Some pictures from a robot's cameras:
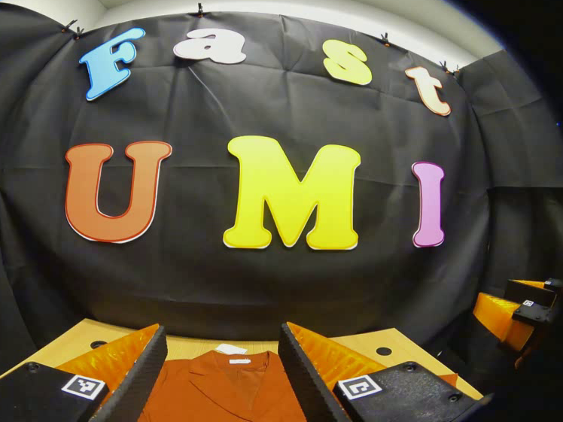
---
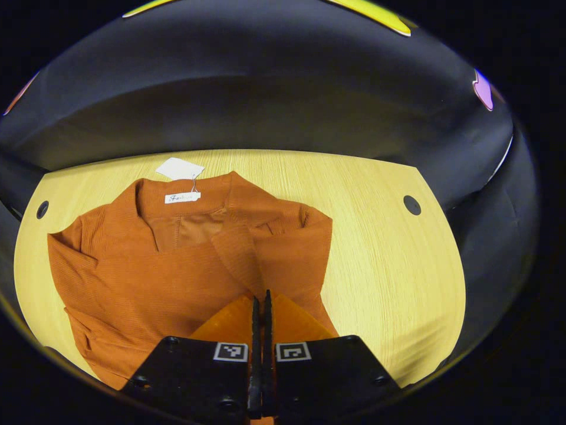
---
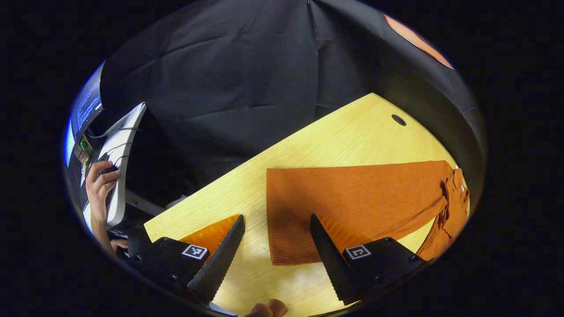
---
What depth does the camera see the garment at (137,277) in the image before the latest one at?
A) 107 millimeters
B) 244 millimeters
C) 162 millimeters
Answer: C)
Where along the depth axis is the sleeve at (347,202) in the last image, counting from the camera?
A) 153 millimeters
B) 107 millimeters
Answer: A)
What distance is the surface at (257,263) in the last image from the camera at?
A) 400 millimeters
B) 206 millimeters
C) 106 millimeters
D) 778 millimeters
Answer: C)
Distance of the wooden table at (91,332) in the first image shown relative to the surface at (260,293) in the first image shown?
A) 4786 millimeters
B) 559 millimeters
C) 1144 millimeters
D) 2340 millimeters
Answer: B)
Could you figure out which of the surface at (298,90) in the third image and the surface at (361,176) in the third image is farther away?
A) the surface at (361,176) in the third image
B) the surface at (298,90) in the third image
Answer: B)
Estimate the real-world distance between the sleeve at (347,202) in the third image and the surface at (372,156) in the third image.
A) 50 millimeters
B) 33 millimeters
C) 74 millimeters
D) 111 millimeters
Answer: D)
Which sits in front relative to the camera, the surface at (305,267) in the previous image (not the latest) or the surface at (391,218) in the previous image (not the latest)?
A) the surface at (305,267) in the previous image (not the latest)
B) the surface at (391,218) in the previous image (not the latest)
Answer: A)
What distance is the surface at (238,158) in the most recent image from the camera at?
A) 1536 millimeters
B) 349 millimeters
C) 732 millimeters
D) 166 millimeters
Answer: C)
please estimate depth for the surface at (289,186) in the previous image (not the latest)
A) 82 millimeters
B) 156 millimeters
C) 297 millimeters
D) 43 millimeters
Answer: C)
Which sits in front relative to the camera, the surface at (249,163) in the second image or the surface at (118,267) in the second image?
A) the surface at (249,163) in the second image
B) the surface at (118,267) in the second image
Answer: B)
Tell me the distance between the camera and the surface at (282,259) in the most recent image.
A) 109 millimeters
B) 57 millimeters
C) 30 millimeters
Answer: A)
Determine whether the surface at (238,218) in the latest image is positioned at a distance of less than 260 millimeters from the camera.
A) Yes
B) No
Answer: A)
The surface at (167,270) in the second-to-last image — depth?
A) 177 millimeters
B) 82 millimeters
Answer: A)
